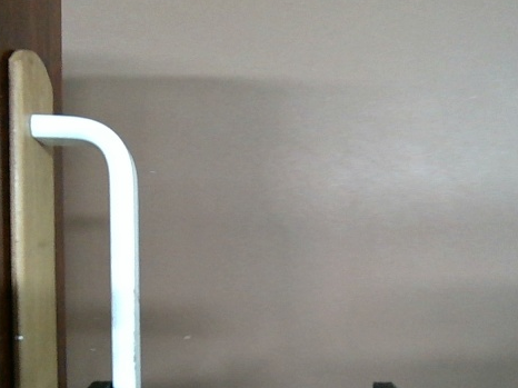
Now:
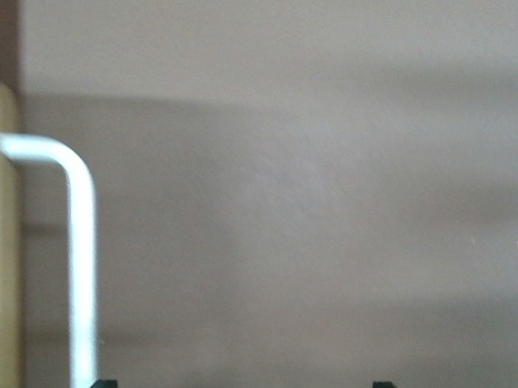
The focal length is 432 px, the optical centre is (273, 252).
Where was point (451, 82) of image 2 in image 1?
out of view
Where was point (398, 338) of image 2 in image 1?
[509, 339]
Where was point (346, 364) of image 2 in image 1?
[449, 366]
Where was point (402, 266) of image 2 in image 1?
[516, 258]
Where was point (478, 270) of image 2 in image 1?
out of view
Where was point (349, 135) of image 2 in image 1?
[456, 108]
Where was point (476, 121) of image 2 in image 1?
out of view
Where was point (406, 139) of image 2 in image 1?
out of view
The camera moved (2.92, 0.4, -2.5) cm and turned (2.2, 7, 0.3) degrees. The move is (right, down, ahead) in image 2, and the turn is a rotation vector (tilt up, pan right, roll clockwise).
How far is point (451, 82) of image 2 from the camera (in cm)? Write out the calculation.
Same point in image 1: out of view, so can't triangulate
Depth: about 35.7 cm
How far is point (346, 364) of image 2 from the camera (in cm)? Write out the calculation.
Same point in image 1: (449, 366)
Lens distortion: small
With the camera's turn undone = (449, 366) rotated by (-2.2, -7, -0.3) degrees = (392, 378)
Disparity in x = 392 - 346 = 46 px
Pixels from centre = 392 - 273 = 119 px
Depth = (focal length * move right - pixels from centre * move ahead) / disparity = (432 * 2.92 - 119 * (-2.5)) / 46 = (1261.44 - (-297.5)) / 46 = 1558.94 / 46 = 33.9 cm
